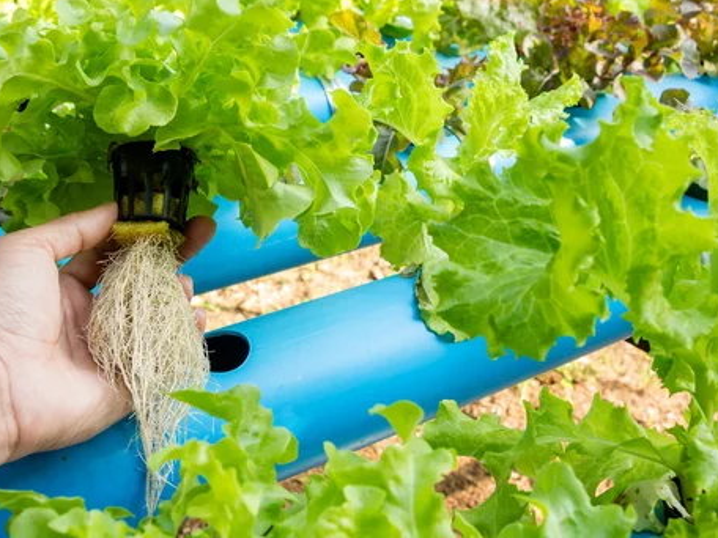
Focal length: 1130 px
Is the separation between point (x=619, y=277) and the camera under 68 cm? Yes or no? Yes
Estimate how far from the lens the white root is. (Unit: centimeters) Around 51.6 cm
Point (x=118, y=409) is how far from the camera (centimeters)? Around 51.9 cm
Along the viewing direction, how far away is point (x=219, y=167) (centimeters)? Around 54.4 cm
Need depth of point (x=150, y=99) from the camera. (Unit: centimeters) Around 47.3 cm
Estimate the real-world distance between the white root located at (x=148, y=342) and point (x=118, y=409). (Unit: centimeters) Around 3.5 cm
